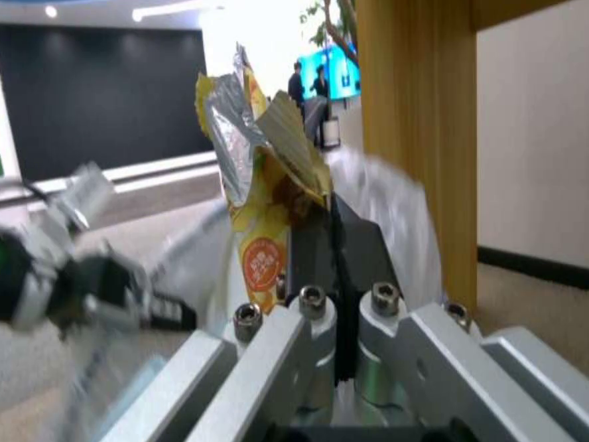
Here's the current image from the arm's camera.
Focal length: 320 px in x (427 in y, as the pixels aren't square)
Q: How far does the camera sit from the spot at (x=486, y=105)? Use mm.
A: about 1067 millimetres
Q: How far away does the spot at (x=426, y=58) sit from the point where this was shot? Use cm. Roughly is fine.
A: about 71 centimetres
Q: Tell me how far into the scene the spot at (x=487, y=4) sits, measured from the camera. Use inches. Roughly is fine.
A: about 30 inches
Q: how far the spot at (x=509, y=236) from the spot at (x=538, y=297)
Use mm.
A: about 252 millimetres
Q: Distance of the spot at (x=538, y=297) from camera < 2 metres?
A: yep
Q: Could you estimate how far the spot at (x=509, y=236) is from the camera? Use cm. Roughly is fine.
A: about 108 centimetres
